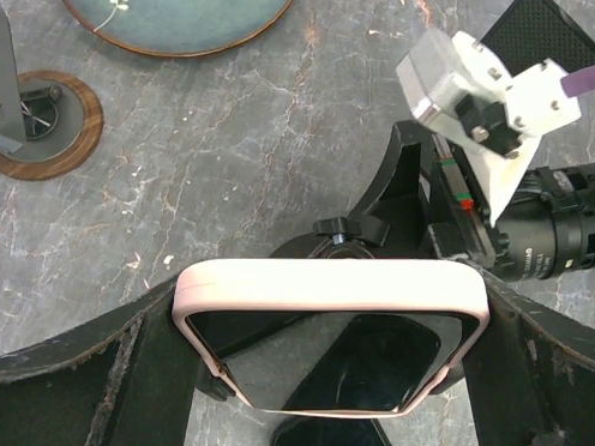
What's the z-distance of the point at (574, 414) from the camera?
A: 0.07 m B: 0.03 m C: 0.02 m
A
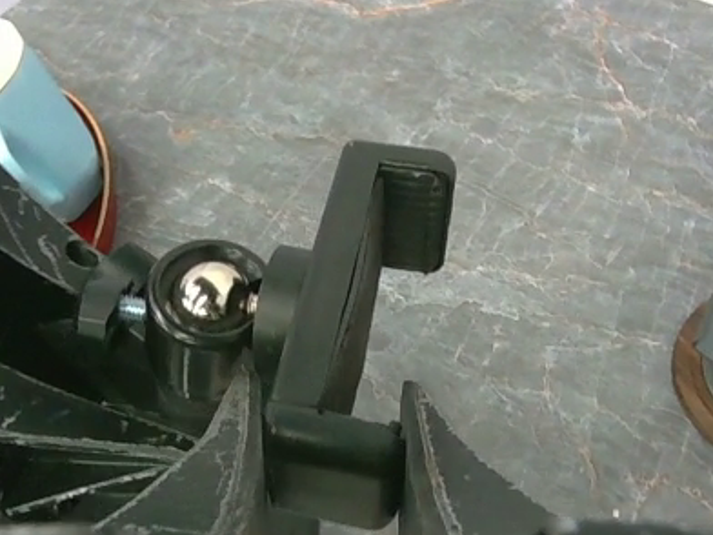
What's the z-distance of the point at (148, 474) from the camera?
A: 0.18 m B: 0.12 m C: 0.26 m D: 0.08 m
A
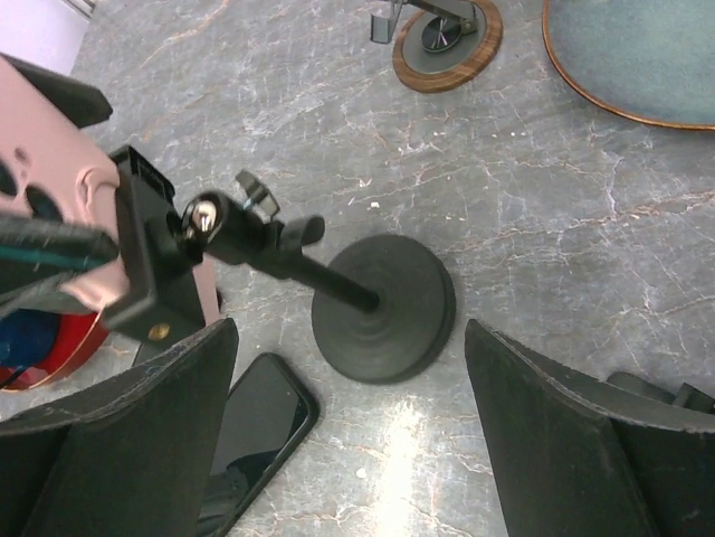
What's the z-distance of the point at (493, 71) from the camera?
A: 0.34 m B: 1.07 m C: 0.61 m D: 0.19 m
A
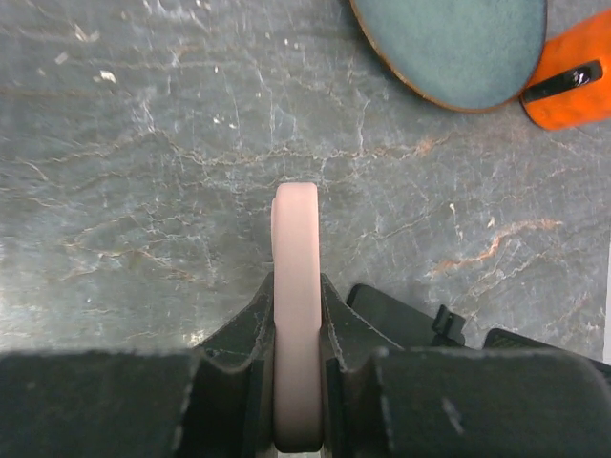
What's the z-distance of the point at (581, 68) from the camera?
A: 0.43 m B: 0.17 m C: 0.69 m D: 0.27 m
D
